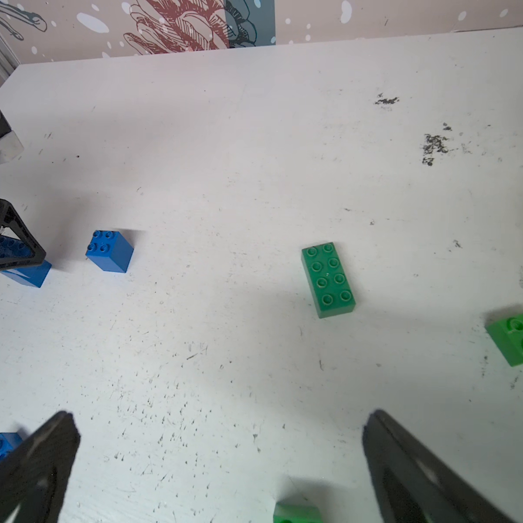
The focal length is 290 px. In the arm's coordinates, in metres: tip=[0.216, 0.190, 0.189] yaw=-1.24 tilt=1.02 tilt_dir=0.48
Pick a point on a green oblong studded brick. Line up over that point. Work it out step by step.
Green oblong studded brick: pixel (334, 300)
Going straight down, the gripper lands at: (272, 438)
Offset right in the picture ≈ 0.066 m
Offset up in the picture ≈ 0.102 m
Picture right, in the arm's axes = (cos(yaw), sin(yaw)) = (cos(-1.24), sin(-1.24)) = (0.325, -0.946)
Picture up, in the arm's axes = (-sin(yaw), cos(yaw)) = (0.946, 0.325)
Move = offset right × picture right + offset up × picture up = 0.066 × (0.325, -0.946) + 0.102 × (0.946, 0.325) = (0.118, -0.029) m
Target = tip + move = (0.216, 0.190) + (0.118, -0.029) = (0.334, 0.161) m
Distance to move = √(0.118² + (-0.029)²) = 0.122 m
Already lined up (within 0.02 m)? 0.122 ≥ 0.02, so no
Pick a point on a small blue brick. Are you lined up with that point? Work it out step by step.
Small blue brick: pixel (110, 251)
Going straight down, the gripper lands at: (272, 438)
Offset right in the picture ≈ -0.160 m
Offset up in the picture ≈ 0.166 m
Picture right, in the arm's axes = (cos(yaw), sin(yaw)) = (cos(-1.24), sin(-1.24)) = (0.325, -0.946)
Picture up, in the arm's axes = (-sin(yaw), cos(yaw)) = (0.946, 0.325)
Move = offset right × picture right + offset up × picture up = -0.160 × (0.325, -0.946) + 0.166 × (0.946, 0.325) = (0.105, 0.205) m
Target = tip + move = (0.216, 0.190) + (0.105, 0.205) = (0.321, 0.395) m
Distance to move = √(0.105² + 0.205²) = 0.230 m
Lined up (within 0.02 m)? 0.230 ≥ 0.02, so no
